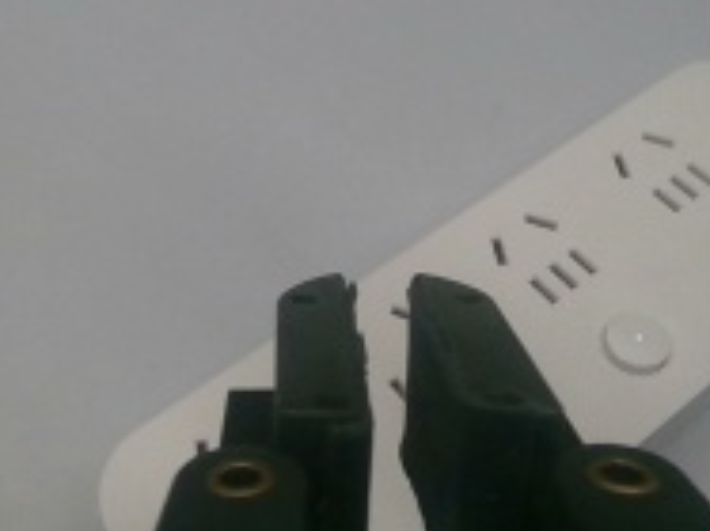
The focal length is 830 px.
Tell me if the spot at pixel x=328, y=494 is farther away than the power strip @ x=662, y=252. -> No.
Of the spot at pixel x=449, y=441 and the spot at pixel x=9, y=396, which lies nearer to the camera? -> The spot at pixel x=449, y=441.
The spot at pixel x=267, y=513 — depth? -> 66 mm.
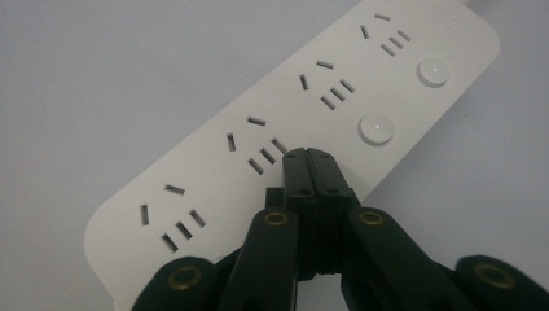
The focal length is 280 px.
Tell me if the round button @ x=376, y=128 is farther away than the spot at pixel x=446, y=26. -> No.
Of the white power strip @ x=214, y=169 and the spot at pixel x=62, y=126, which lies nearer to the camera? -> The white power strip @ x=214, y=169.
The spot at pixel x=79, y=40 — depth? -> 163 mm.
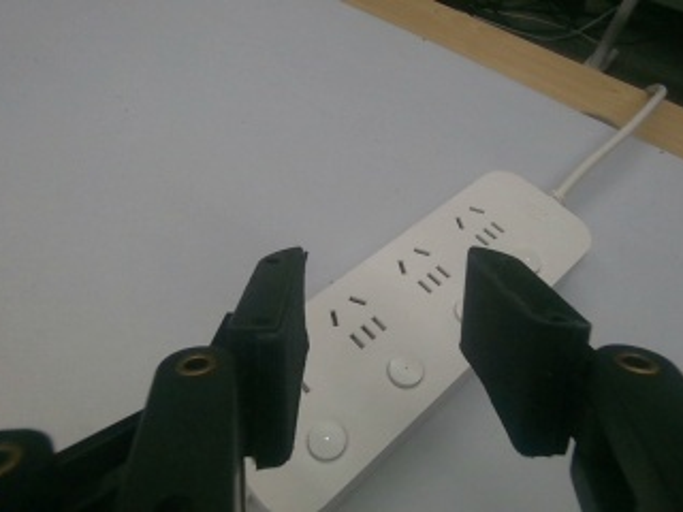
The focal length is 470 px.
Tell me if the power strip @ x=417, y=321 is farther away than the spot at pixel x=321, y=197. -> No.
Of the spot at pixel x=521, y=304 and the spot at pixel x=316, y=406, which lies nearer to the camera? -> The spot at pixel x=521, y=304.
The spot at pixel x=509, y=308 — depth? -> 81 mm.
